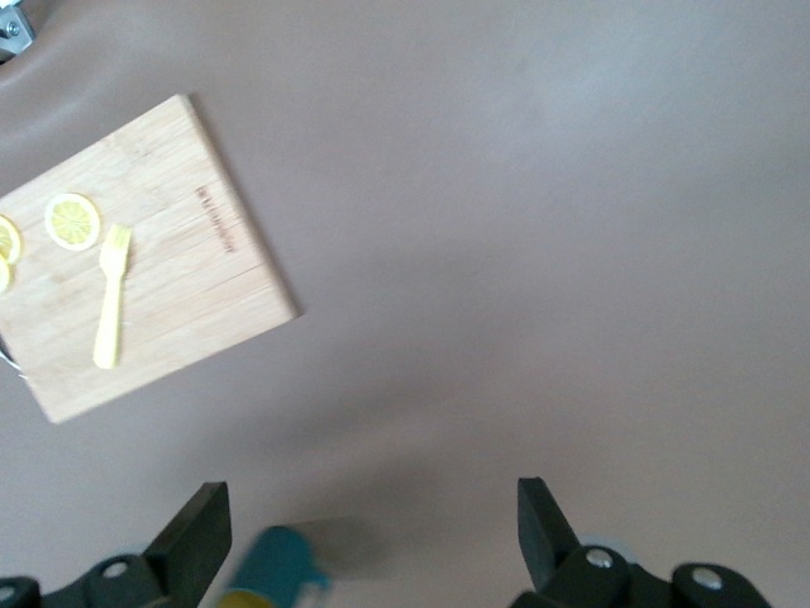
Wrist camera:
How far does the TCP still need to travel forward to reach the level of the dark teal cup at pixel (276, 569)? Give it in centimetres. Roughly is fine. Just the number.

32

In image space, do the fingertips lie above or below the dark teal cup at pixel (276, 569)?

above

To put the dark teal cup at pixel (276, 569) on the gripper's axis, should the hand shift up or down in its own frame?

down

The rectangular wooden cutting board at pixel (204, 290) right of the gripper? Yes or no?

no

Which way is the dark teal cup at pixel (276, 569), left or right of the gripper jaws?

left

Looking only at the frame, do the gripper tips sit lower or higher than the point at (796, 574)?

higher

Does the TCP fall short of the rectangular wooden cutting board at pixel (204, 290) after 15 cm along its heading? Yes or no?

yes

